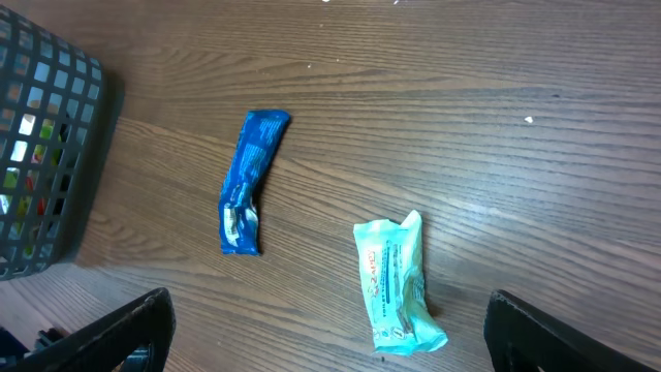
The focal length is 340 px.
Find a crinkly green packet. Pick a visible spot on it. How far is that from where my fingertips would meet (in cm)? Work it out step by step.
Where the fingertips would meet: at (326, 307), depth ~ 9.5 cm
Crinkly green packet: at (407, 334), depth ~ 28.5 cm
Forward = object depth - fingertip depth = 28.5 - 9.5 = 19.0 cm
Right of the fingertips ~ 6.9 cm
Down from the fingertips ~ 9.3 cm
Distance = sqrt(forward**2 + right**2 + down**2) = sqrt(19.0**2 + 6.9**2 + 9.3**2) = 22.3 cm
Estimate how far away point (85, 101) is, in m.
0.49
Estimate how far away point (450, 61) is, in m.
0.34
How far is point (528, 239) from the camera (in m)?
0.29
